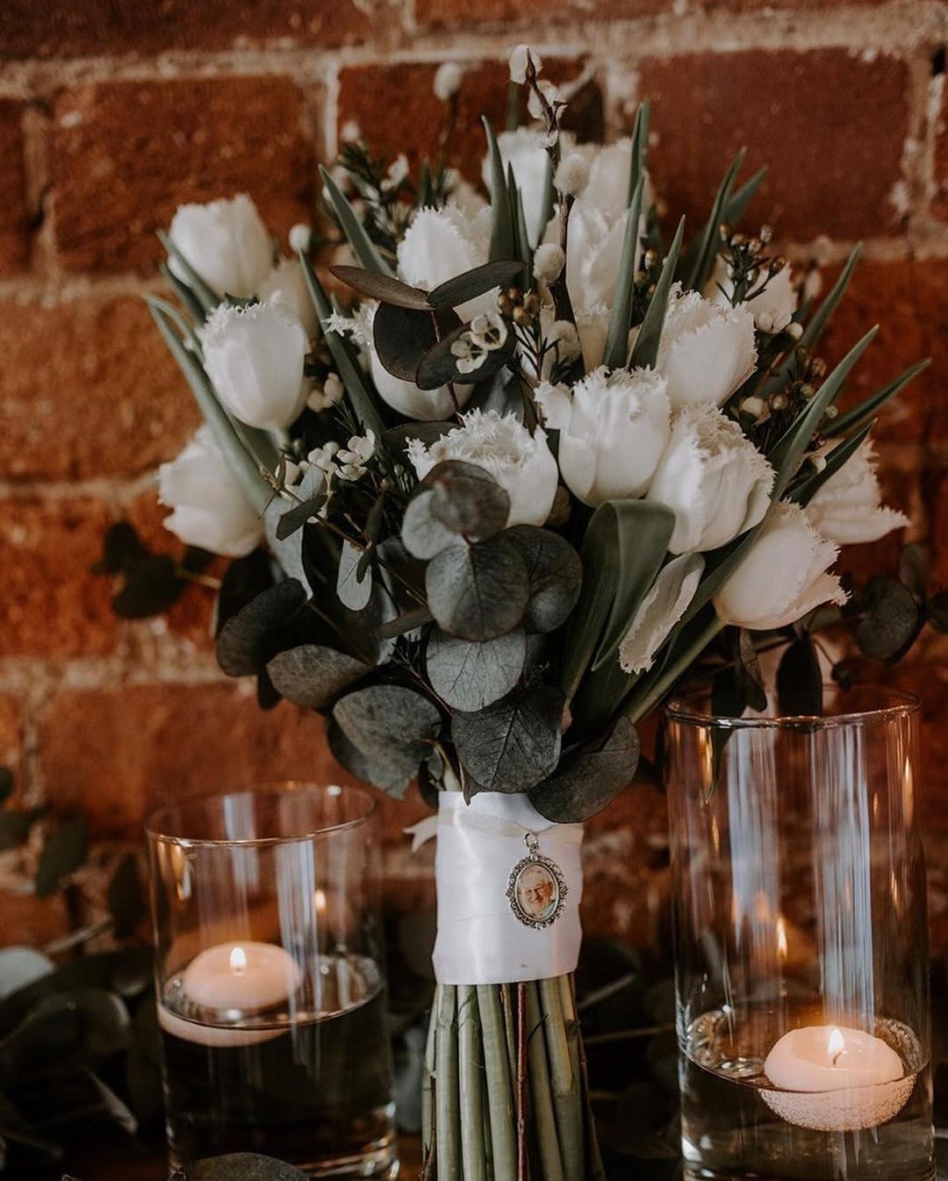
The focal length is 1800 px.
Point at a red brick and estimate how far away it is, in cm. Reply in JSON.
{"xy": [781, 132], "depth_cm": 82.5}
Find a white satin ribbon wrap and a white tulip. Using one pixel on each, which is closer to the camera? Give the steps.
White satin ribbon wrap: at (486, 900), depth ≈ 66.9 cm
White tulip: at (499, 461), depth ≈ 60.0 cm
Compare the depths: 60.0 < 66.9
Answer: white tulip
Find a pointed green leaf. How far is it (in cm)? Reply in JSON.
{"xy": [214, 416], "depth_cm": 70.8}
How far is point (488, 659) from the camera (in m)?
0.612
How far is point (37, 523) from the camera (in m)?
0.867
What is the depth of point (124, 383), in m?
0.856
